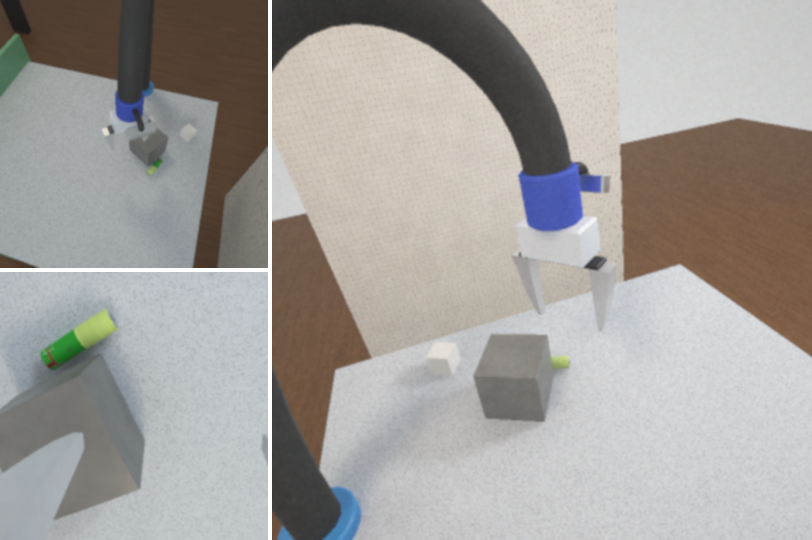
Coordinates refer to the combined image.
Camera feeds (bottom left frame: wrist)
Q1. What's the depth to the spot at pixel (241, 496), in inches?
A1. 13.6in

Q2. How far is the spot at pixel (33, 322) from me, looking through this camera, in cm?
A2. 30.6cm

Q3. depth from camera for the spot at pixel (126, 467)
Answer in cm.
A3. 24.3cm

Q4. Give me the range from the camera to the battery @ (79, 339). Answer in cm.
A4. 28.7cm

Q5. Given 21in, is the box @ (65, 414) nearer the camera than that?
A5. yes

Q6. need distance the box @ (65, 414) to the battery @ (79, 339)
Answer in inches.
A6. 3.2in

